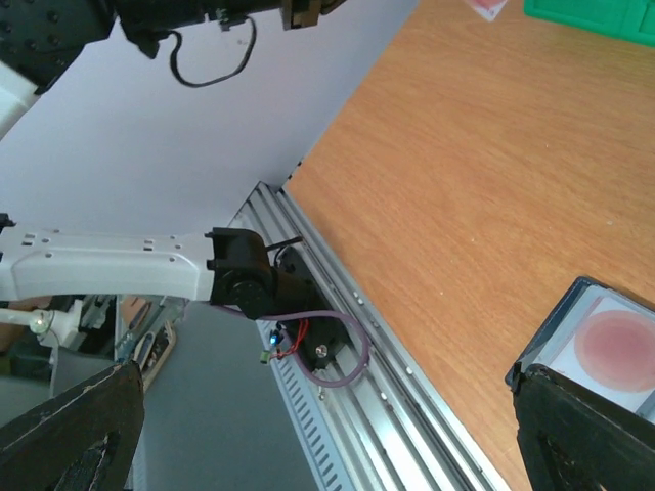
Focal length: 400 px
### How far back from the lens is pixel (34, 390)? (Unit: meters)
2.805m

### By what amount is pixel (357, 76) deeper than pixel (201, 426)? (Unit: meters)
0.112m

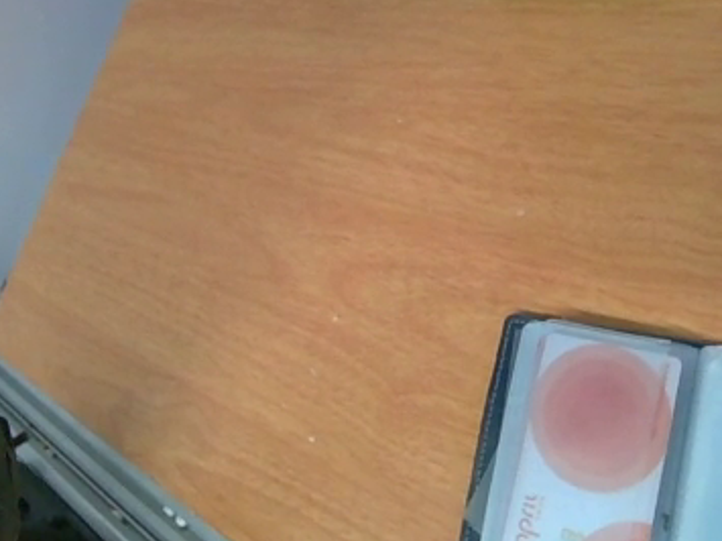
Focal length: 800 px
### How far back from the lens is pixel (316, 251)? (Unit: meters)
0.444m

### By what amount is pixel (257, 483) deeper than pixel (578, 125)? (Unit: meters)
0.070m

